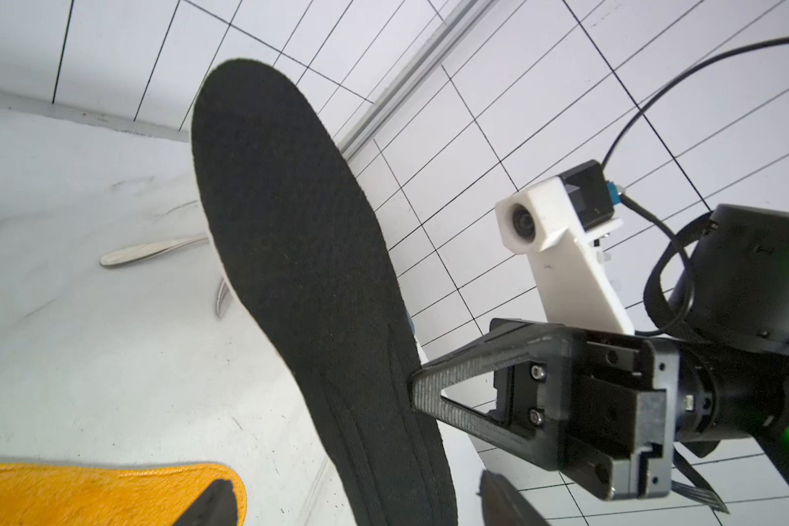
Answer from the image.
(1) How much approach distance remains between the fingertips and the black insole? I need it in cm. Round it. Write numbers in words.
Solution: Four centimetres
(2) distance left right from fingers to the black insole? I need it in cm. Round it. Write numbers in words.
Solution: Left by one centimetre
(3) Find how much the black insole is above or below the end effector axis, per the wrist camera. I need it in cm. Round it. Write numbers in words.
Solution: Up by three centimetres
